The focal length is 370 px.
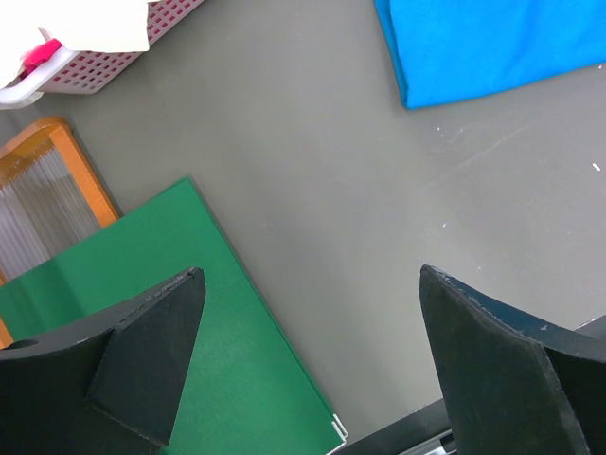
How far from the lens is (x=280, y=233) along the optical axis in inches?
15.17

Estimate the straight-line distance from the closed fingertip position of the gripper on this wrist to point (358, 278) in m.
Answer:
0.230

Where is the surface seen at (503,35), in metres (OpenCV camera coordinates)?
(0.172, -0.169, 0.321)

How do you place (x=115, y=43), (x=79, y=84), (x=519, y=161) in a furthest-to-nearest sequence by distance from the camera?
(x=79, y=84), (x=519, y=161), (x=115, y=43)

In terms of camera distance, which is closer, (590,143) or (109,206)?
(590,143)

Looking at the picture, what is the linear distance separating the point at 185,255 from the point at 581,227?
14.92 inches

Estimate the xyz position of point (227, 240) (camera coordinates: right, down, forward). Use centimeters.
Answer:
(-8.6, 1.3, 39.6)

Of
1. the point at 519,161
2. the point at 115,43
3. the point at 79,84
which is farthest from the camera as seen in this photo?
the point at 79,84

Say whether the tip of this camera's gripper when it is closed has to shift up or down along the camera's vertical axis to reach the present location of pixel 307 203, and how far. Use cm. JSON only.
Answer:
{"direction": "up", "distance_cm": 4.5}

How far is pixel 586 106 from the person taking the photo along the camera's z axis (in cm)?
33.3

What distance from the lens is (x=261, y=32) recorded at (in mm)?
387

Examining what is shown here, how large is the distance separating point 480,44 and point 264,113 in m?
0.212

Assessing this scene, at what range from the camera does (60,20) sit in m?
0.296

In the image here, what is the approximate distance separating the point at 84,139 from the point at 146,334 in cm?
41.4

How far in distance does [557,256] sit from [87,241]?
457 mm

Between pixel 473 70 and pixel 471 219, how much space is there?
135mm

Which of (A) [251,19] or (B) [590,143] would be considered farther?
(A) [251,19]

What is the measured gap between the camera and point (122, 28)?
0.304 meters

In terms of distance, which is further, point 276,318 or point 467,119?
point 276,318

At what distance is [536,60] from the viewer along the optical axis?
0.320 m

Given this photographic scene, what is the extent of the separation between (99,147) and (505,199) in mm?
437

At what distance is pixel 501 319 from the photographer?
8.8 centimetres

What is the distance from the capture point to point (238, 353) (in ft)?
1.208

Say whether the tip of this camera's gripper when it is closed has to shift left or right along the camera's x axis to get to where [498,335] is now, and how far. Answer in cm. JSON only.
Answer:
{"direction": "right", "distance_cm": 4.3}

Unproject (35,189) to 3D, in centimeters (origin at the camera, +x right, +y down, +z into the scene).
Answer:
(-32.4, -4.6, 43.6)

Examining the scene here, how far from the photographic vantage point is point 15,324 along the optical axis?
360 millimetres

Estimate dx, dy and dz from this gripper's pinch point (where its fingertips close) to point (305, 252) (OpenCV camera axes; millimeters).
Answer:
(-3, 6, 232)
